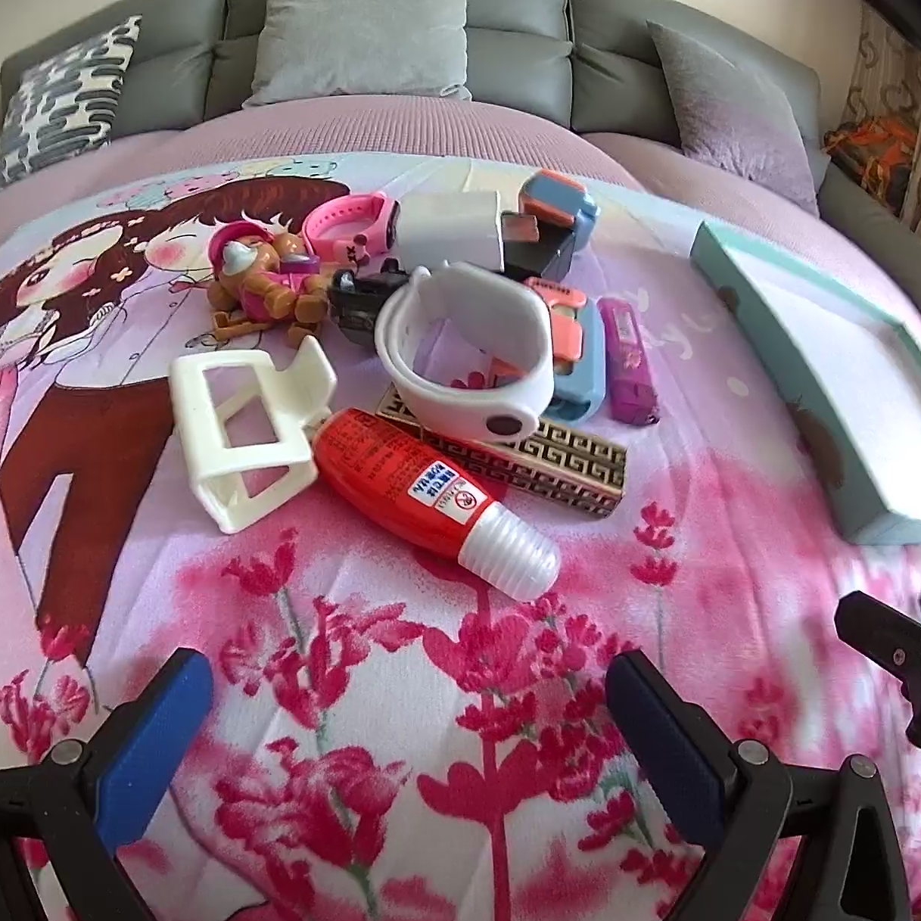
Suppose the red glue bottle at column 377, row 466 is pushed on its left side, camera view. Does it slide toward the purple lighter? Yes
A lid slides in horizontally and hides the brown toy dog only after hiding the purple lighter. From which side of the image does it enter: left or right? Right
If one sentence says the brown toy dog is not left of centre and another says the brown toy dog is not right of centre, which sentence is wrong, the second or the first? The first
